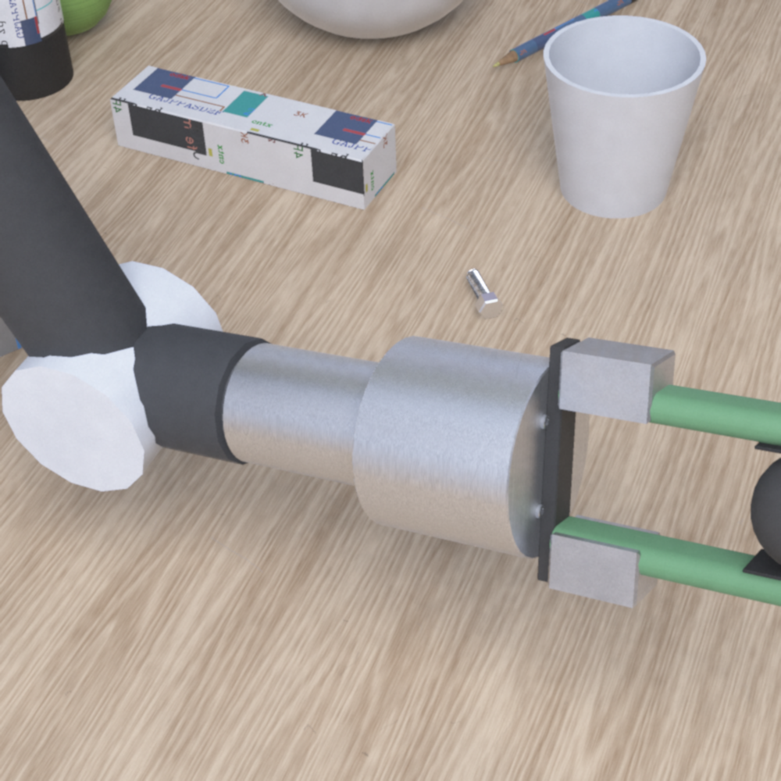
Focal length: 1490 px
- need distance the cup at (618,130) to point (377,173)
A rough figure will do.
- about 6 in
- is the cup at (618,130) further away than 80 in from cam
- no
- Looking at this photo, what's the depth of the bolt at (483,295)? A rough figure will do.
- about 32 in
